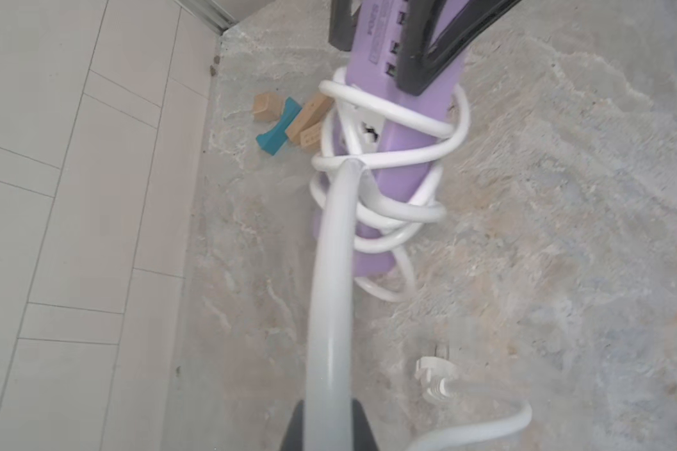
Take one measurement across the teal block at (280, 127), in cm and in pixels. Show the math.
Physical span ~ 7.6 cm
Endpoints: (263, 149), (299, 104)
Span in pixels = sqrt((299 - 263)**2 + (149 - 104)**2) = 58 px
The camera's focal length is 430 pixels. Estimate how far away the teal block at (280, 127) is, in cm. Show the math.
Distance = focal length * physical span / span in pixels = 430 * 7.6 / 58 = 56.3 cm
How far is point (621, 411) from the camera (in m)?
0.303
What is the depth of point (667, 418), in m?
0.288
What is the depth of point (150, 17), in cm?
71.3
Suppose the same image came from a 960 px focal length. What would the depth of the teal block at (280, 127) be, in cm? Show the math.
Distance = focal length * physical span / span in pixels = 960 * 7.6 / 58 = 125.8 cm
